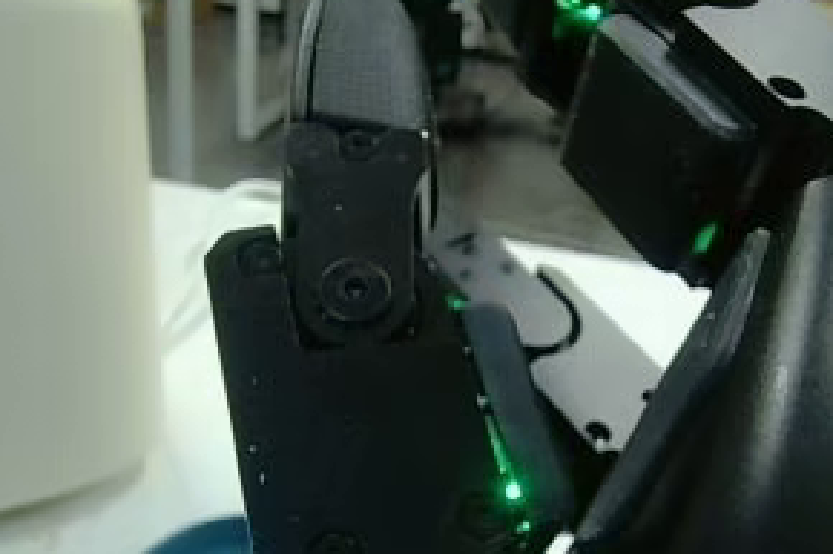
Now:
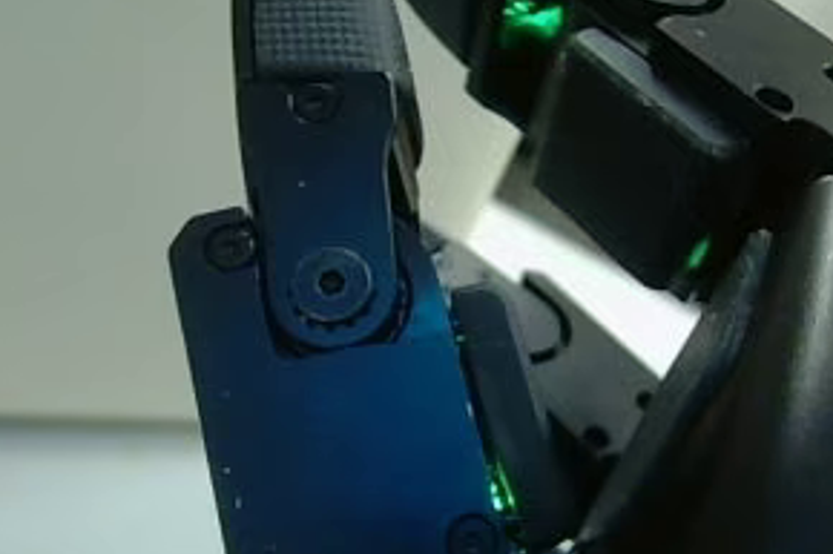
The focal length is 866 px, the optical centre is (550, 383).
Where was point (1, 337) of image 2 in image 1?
out of view
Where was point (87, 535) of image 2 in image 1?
out of view
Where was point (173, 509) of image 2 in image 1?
out of view
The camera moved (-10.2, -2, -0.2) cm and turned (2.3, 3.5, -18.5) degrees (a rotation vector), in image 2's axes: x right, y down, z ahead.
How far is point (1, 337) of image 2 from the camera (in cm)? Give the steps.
In image 1: out of view, so can't triangulate
Estimated depth ≈ 20.7 cm
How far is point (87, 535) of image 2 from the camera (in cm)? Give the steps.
In image 1: out of view, so can't triangulate
Estimated depth ≈ 21.0 cm
